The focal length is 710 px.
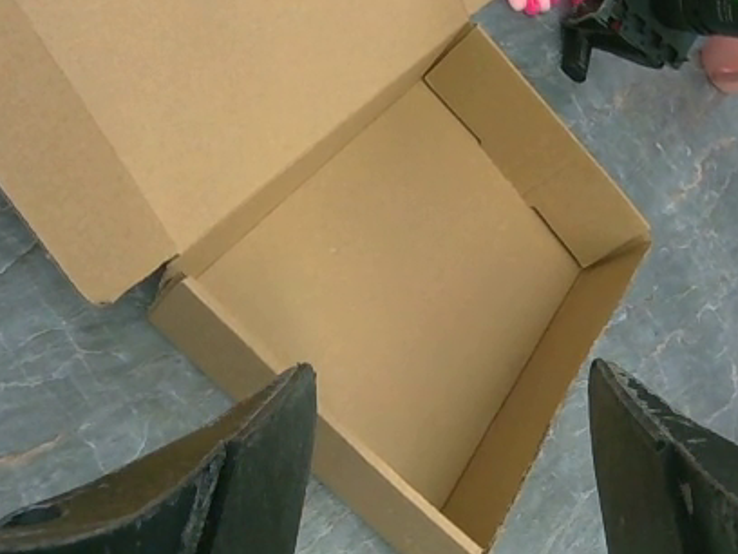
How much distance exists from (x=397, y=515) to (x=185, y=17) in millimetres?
231

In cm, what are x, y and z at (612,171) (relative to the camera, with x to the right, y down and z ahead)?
(20.0, -8.7, 56.5)

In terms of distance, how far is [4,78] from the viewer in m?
0.231

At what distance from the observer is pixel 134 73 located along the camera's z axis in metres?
0.276

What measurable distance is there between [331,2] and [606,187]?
0.709 feet

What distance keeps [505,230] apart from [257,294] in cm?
18.7

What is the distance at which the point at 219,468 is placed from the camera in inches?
3.69

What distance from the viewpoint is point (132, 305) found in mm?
339

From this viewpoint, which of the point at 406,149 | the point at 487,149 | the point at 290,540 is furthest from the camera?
the point at 487,149

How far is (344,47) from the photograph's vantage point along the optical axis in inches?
13.99

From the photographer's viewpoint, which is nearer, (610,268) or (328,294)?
(328,294)

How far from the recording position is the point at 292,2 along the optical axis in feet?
1.084

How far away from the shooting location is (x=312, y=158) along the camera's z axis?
0.366 m

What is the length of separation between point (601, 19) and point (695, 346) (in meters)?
0.268

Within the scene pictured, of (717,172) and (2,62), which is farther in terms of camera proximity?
(717,172)

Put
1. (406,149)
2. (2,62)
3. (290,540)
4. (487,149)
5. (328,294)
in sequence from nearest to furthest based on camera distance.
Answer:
(290,540) < (2,62) < (328,294) < (406,149) < (487,149)

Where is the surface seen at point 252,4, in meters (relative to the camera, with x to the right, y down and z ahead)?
(-0.050, -0.117, 0.314)

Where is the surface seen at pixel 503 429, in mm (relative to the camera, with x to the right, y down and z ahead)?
(77, 88, 399)

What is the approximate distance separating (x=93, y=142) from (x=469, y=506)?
243 millimetres

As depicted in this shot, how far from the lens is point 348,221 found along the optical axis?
0.413 meters

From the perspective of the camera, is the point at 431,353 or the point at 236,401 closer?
the point at 236,401

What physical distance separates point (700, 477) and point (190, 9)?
0.271 metres

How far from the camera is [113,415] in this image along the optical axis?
320 millimetres
